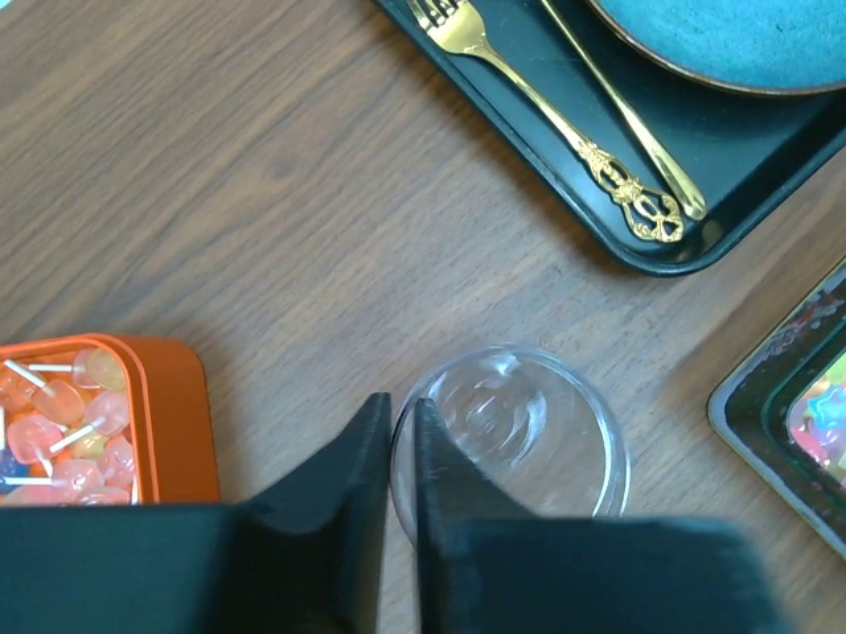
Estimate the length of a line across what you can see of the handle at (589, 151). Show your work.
Physical span ≈ 13.5 cm
Opposite edges: (484, 46), (678, 240)
Apparent span = sqrt((678 - 484)^2 + (240 - 46)^2) = 274 px
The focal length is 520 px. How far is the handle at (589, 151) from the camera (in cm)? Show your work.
Distance = focal length * physical span / apparent span = 520 * 13.5 / 274 = 25.6 cm
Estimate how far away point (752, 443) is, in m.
0.225
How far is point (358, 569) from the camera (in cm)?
6.4
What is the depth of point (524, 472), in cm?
24.6
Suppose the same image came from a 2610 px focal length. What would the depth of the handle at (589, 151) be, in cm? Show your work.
Distance = focal length * physical span / apparent span = 2610 * 13.5 / 274 = 128.6 cm
